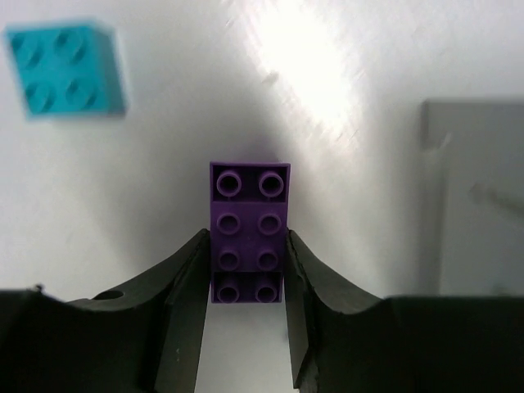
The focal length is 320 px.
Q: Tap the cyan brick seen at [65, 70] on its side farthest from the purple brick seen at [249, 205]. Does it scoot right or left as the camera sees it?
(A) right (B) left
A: (A)
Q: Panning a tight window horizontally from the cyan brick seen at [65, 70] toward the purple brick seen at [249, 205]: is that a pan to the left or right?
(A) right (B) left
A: (A)
